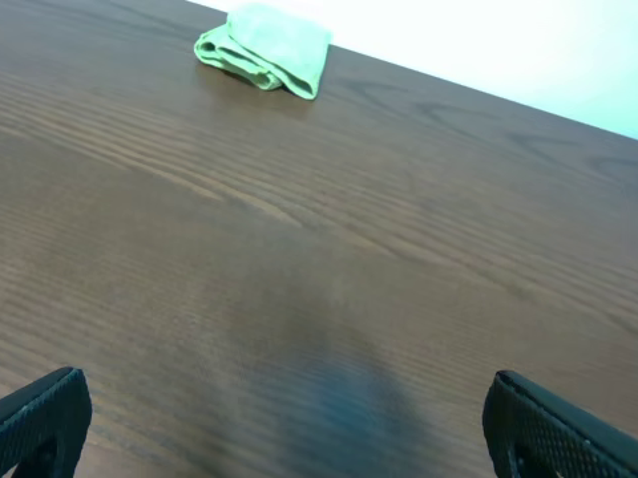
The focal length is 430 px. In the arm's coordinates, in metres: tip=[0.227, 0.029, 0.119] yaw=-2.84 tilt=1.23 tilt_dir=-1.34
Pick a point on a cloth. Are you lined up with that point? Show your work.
Cloth: at (267, 45)
Spot straight below the gripper: below the picture
Offset right in the picture ~ 0.001 m
Offset up in the picture ~ 0.405 m
Picture right, in the arm's axes = (cos(yaw), sin(yaw)) = (cos(-2.84), sin(-2.84)) = (-0.955, -0.297)
Picture up, in the arm's axes = (-sin(yaw), cos(yaw)) = (0.297, -0.955)
Move = offset right * picture right + offset up * picture up = 0.001 * (-0.955, -0.297) + 0.405 * (0.297, -0.955) = (0.119, -0.387) m
Target = tip + move = (0.227, 0.029) + (0.119, -0.387) = (0.346, -0.358) m
Distance to move = sqrt(0.119**2 + (-0.387)**2) = 0.405 m
Lined up (within 0.02 m)? 0.405 >= 0.02, so no
